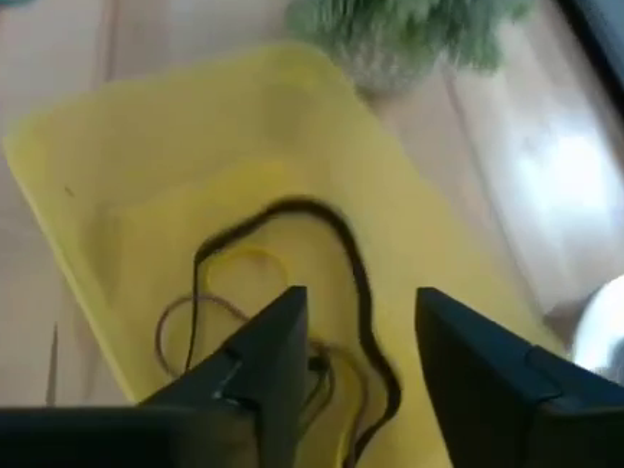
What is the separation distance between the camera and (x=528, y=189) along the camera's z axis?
0.940 ft

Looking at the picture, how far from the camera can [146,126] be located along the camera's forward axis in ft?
0.62

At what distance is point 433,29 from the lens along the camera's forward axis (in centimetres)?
21.0

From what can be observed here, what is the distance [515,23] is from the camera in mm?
370

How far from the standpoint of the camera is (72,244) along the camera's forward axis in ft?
0.61

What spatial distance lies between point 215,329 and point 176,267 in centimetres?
3.3

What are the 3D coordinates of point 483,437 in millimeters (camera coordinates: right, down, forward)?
(28, 33, 75)

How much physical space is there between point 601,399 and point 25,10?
318 mm

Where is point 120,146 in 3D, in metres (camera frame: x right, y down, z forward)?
(-0.076, -0.035, 0.188)

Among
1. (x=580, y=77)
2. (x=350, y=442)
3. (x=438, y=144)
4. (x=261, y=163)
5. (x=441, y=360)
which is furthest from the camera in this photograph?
(x=580, y=77)

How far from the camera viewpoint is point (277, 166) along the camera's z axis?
246 millimetres

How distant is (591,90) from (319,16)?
0.26 metres

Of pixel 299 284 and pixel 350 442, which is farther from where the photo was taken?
pixel 299 284

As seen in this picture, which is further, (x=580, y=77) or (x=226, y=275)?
(x=580, y=77)

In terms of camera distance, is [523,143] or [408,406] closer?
[408,406]

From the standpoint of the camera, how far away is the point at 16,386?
0.18m

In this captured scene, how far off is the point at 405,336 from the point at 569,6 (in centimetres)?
34.9

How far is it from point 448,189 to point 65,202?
0.20 m

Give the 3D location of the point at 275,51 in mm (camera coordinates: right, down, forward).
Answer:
(-15, -78, 200)

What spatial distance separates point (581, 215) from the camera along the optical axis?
287 millimetres

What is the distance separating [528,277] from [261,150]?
0.16 metres

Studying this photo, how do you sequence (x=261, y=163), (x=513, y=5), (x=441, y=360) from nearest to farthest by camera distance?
(x=441, y=360) → (x=513, y=5) → (x=261, y=163)

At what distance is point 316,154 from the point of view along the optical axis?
9.40 inches
